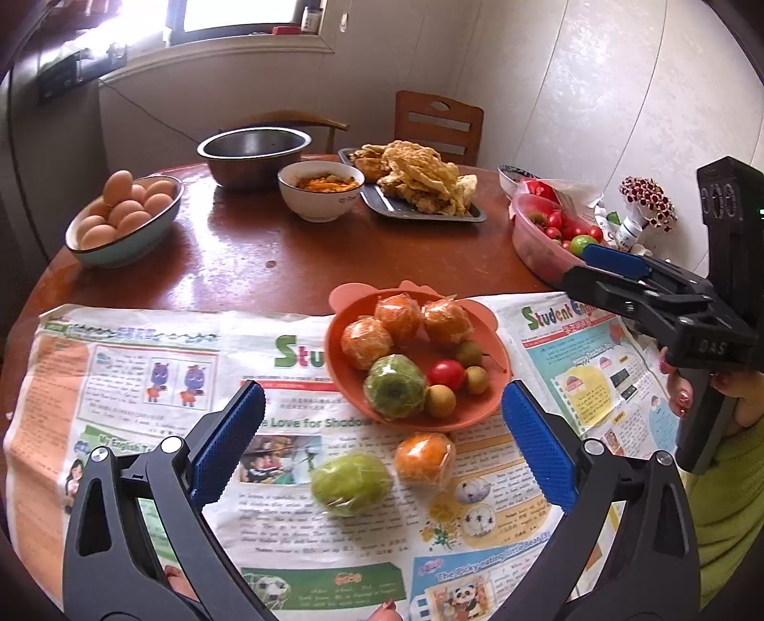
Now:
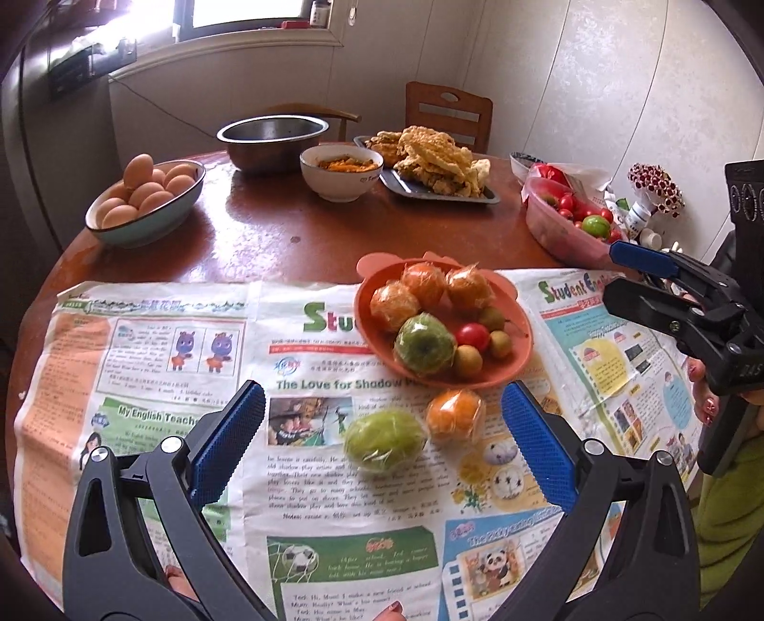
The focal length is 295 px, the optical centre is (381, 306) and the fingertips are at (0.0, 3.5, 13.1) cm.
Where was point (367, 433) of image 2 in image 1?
[332, 479]
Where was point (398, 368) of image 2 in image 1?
[367, 409]
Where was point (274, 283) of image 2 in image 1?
[247, 312]
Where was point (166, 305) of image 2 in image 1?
[142, 334]
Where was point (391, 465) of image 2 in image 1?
[356, 510]
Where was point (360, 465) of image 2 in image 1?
[326, 508]
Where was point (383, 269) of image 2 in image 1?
[356, 301]
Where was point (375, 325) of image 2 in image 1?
[346, 362]
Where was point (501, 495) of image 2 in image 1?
[472, 533]
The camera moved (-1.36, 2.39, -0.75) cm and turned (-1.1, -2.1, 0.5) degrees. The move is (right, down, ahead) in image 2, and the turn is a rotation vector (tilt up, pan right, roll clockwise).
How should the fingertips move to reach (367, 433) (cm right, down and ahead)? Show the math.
Match in image 1: (332, 479)
Lens distortion: too large to triangulate
Depth by eye ≈ 15.2 cm
Right of the camera ≈ -0.8 cm
Down from the camera ≈ 7.0 cm
From the fingertips = (right, down, depth) − fingertips = (-0.8, 7.0, 15.2) − (0.0, 3.5, 13.1) = (-0.8, 3.5, 2.1) cm
Between the fingers? no
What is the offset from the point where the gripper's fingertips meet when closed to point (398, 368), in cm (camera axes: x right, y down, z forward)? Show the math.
Match in image 1: (367, 409)
Lens distortion: too large to triangulate
Depth by eye ≈ 19.6 cm
Right of the camera = (x − centre x) × depth ÷ focal length = (398 − 381) × 19.6 ÷ 295 = 1.1 cm
Down from the camera = (y − centre y) × depth ÷ focal length = (368 − 306) × 19.6 ÷ 295 = 4.1 cm
From the fingertips = (right, down, depth) − fingertips = (1.1, 4.1, 19.6) − (0.0, 3.5, 13.1) = (1.1, 0.6, 6.5) cm
Between the fingers? no
